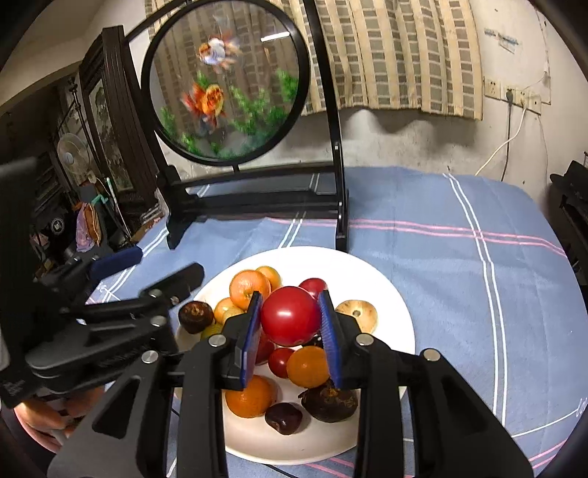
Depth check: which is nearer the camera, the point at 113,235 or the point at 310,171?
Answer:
the point at 310,171
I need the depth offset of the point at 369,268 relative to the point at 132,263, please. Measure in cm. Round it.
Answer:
7 centimetres
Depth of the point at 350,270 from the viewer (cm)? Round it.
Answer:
26 centimetres
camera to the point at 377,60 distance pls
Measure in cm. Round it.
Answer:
55 centimetres
